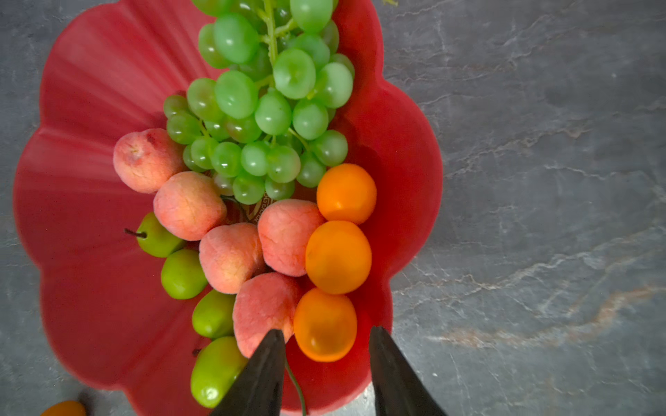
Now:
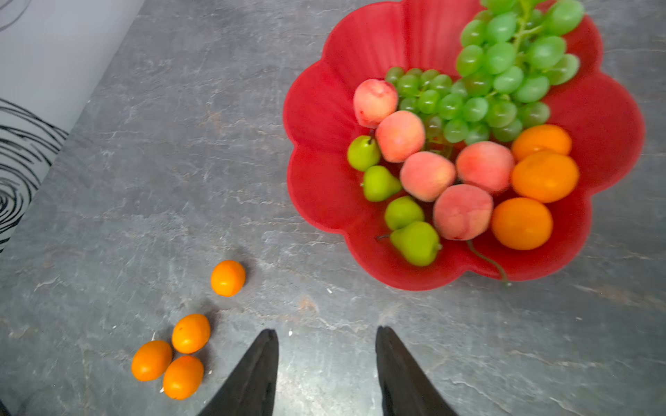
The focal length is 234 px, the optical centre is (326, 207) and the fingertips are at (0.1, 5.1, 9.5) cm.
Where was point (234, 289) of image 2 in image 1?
out of view
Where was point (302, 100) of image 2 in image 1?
[39, 193]
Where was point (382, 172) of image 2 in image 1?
[178, 264]
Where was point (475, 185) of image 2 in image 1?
[271, 273]
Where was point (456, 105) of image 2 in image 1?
[229, 159]
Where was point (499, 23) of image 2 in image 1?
[222, 35]
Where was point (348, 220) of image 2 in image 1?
[145, 349]
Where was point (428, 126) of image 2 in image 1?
[219, 186]
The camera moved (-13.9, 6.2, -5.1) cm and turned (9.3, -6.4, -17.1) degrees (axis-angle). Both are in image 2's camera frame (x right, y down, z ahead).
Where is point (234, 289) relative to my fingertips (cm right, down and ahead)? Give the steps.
Same point in image 1: out of view, so can't triangulate
Estimated depth ≈ 22.8 cm
Right of the camera ≈ -8.9 cm
Down from the camera ≈ 7.5 cm
Offset = (right, down, depth) - fingertips = (-8.9, 7.5, 22.8) - (0.1, 5.1, 9.5) = (-9.0, 2.4, 13.3) cm
Would the fingertips close on that exact spot? no
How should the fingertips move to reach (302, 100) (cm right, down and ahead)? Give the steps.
Same point in image 1: (39, 193)
Lens distortion: small
Corrected for the turn = (39, 193) rotated by (-9.3, 6.4, 17.1) degrees = (111, 161)
Disparity in x = 111 - 302 = -191 px
Pixels from centre = 111 - 326 = -215 px
Depth = (focal length * move right - pixels from centre * move ahead) / disparity = (234 * (-13.9) - (-215) * (-5.1)) / (-191) = (-3252.6 - 1096.5) / (-191) = -4349.1 / (-191) = 22.8 cm
Right of the camera ≈ -2.3 cm
Down from the camera ≈ -9.7 cm
Offset = (right, down, depth) - fingertips = (-2.3, -9.7, 22.8) - (0.1, 5.1, 9.5) = (-2.4, -14.8, 13.3) cm
Would the fingertips close on that exact spot? no
